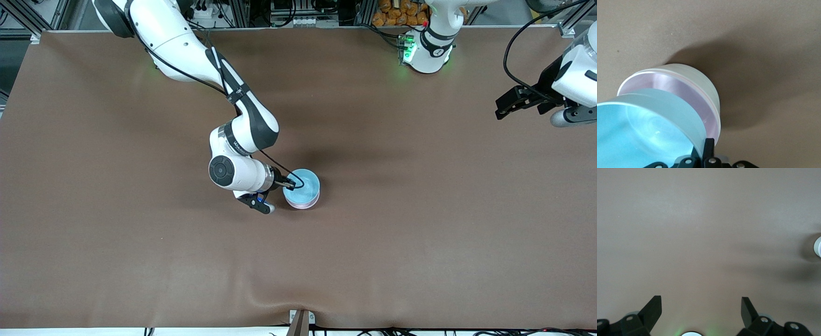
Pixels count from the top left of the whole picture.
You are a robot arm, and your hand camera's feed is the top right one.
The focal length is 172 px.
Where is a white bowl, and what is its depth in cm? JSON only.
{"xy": [707, 89], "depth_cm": 18.0}
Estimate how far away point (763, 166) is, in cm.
24.9
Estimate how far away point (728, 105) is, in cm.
21.8
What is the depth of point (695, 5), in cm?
17.4
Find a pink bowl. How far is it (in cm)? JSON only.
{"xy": [673, 88], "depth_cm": 18.2}
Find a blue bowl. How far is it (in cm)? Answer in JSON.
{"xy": [626, 133], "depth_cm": 17.6}
